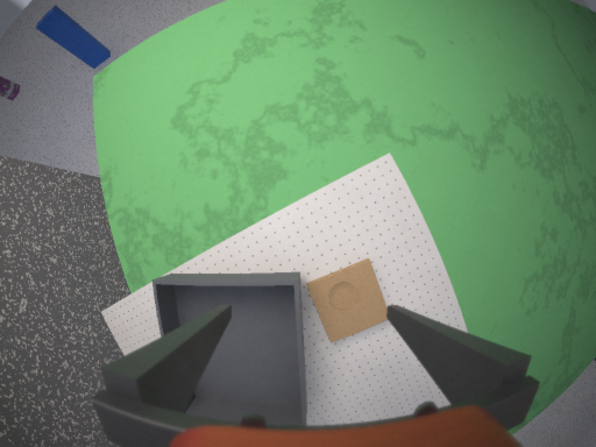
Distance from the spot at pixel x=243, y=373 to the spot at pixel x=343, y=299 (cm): 13.3 centimeters
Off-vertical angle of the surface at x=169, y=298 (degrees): 1 deg
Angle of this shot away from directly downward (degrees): 3 deg
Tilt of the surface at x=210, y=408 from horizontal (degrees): 90 deg
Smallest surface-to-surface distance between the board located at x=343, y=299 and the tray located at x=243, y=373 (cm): 0.5 centimeters
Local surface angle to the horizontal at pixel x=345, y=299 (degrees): 0 deg
